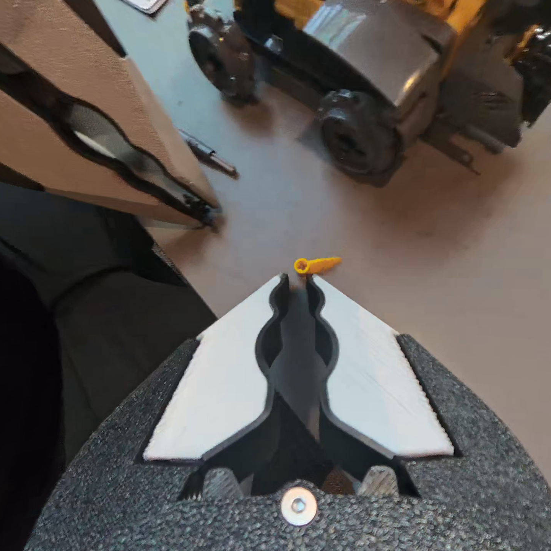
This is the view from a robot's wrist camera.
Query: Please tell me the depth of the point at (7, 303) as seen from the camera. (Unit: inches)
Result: The distance between the lens and the point at (7, 303) is 10.2 in.
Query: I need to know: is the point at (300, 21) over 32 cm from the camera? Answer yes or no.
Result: no
